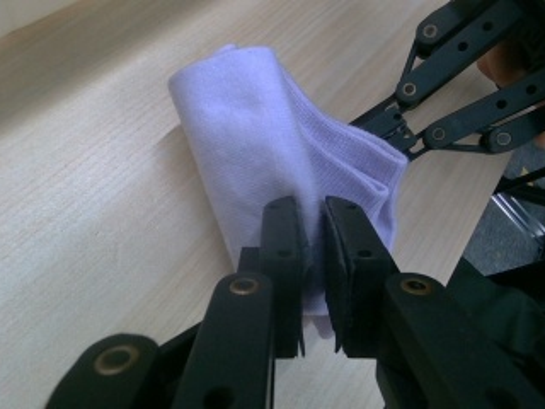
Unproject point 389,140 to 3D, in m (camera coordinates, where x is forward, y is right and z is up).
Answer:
(0.145, 0.046, 0.025)

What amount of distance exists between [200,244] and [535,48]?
146mm

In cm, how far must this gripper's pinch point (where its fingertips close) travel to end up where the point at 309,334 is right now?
6.2

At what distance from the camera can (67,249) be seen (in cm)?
12.7

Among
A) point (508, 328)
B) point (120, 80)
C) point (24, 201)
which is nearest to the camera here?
point (24, 201)

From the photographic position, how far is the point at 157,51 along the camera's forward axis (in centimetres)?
15.4

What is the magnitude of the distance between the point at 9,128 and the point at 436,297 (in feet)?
0.464

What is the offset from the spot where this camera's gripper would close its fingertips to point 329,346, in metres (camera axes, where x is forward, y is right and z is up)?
(0.043, 0.014, -0.053)

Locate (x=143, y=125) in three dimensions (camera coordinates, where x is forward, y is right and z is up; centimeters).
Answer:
(14.6, -5.1, 3.1)

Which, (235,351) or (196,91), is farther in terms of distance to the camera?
(196,91)

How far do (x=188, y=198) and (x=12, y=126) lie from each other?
0.065 meters

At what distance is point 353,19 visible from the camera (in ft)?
0.669

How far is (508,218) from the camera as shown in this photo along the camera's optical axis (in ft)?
3.246

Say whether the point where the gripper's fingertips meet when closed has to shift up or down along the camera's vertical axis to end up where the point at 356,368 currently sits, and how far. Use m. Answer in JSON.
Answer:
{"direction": "down", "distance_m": 0.064}

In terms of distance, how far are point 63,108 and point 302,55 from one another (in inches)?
4.36

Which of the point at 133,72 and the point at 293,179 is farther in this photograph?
the point at 133,72

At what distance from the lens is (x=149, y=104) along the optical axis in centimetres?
14.8

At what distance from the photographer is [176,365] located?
6.0 cm

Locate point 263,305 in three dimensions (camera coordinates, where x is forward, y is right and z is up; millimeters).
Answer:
(61, -2, -17)

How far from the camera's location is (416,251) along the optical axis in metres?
0.186

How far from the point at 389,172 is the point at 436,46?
5.9cm

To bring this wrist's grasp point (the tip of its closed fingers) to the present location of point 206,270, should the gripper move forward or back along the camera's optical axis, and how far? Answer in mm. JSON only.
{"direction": "forward", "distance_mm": 30}

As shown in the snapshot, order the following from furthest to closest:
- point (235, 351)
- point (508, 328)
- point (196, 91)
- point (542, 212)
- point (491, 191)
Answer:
1. point (542, 212)
2. point (508, 328)
3. point (491, 191)
4. point (196, 91)
5. point (235, 351)

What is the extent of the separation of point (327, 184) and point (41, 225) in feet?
0.317

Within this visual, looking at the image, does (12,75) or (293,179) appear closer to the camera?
(293,179)

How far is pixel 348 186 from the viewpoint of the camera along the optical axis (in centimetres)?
11.3

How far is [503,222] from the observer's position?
0.979m
